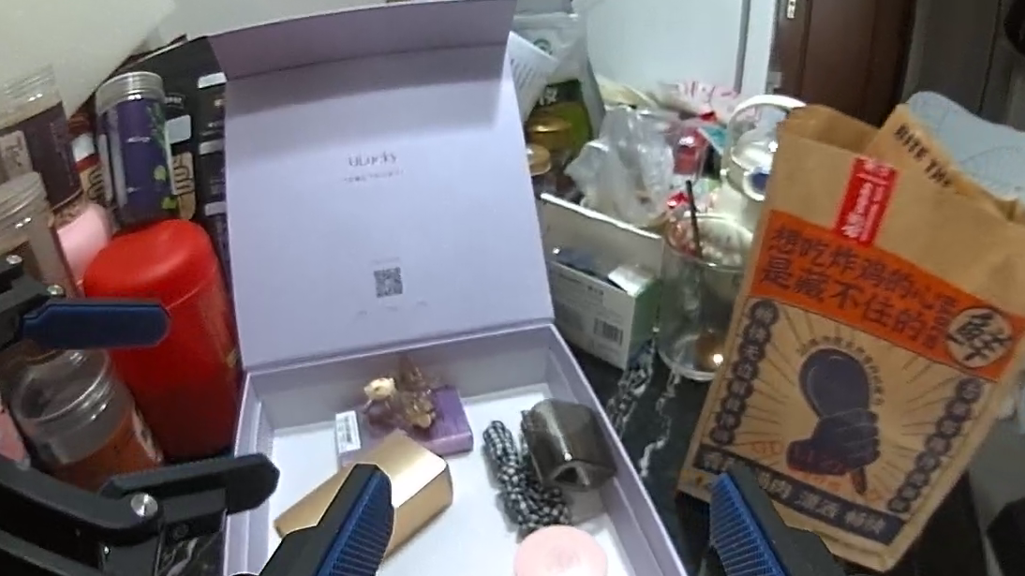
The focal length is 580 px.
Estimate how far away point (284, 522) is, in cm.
28.0
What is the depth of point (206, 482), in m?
0.12
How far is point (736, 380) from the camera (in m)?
0.29
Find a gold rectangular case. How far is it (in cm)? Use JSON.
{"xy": [414, 486], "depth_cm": 30.9}
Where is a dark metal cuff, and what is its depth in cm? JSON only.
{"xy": [569, 444], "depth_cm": 31.0}
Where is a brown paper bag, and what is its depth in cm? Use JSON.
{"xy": [864, 374], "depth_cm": 25.4}
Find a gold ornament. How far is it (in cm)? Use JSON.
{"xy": [423, 416], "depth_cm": 36.5}
